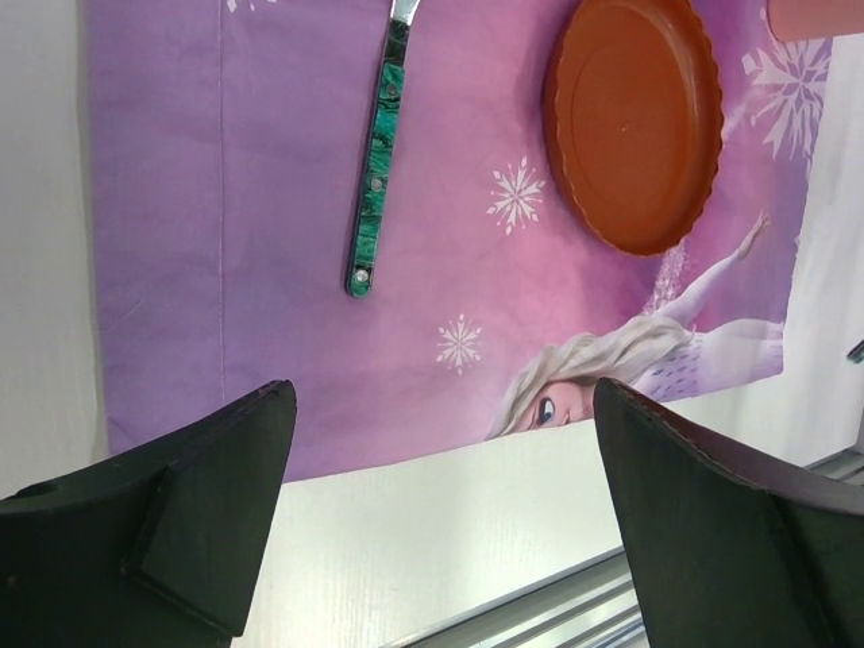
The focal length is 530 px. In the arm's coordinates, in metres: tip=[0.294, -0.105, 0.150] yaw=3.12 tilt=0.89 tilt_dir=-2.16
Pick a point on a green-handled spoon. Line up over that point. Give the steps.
Green-handled spoon: at (392, 77)
Spot straight below the gripper: (297, 328)
Gap right in the image ≈ 0.049 m
Gap up in the image ≈ 0.121 m
Image right, in the arm's axes = (cos(yaw), sin(yaw)) = (cos(3.12), sin(3.12)) = (-1.000, 0.022)
Image up, in the arm's axes = (-sin(yaw), cos(yaw)) = (-0.022, -1.000)
Move = gap right · image right + gap up · image up = 0.049 · (-1.000, 0.022) + 0.121 · (-0.022, -1.000) = (-0.052, -0.120) m
Goal = tip + move = (0.294, -0.105) + (-0.052, -0.120) = (0.242, -0.225) m
Distance to move = √((-0.052)² + (-0.120)²) = 0.131 m
Already lined up (within 0.02 m)? 0.131 ≥ 0.02, so no
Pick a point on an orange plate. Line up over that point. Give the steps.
Orange plate: at (635, 114)
Spot straight below the gripper: (297, 328)
Gap right in the image ≈ 0.232 m
Gap up in the image ≈ 0.125 m
Image right, in the arm's axes = (cos(yaw), sin(yaw)) = (cos(3.12), sin(3.12)) = (-1.000, 0.022)
Image up, in the arm's axes = (-sin(yaw), cos(yaw)) = (-0.022, -1.000)
Move = gap right · image right + gap up · image up = 0.232 · (-1.000, 0.022) + 0.125 · (-0.022, -1.000) = (-0.235, -0.120) m
Goal = tip + move = (0.294, -0.105) + (-0.235, -0.120) = (0.059, -0.225) m
Distance to move = √((-0.235)² + (-0.120)²) = 0.264 m
Already lined up (within 0.02 m)? 0.264 ≥ 0.02, so no
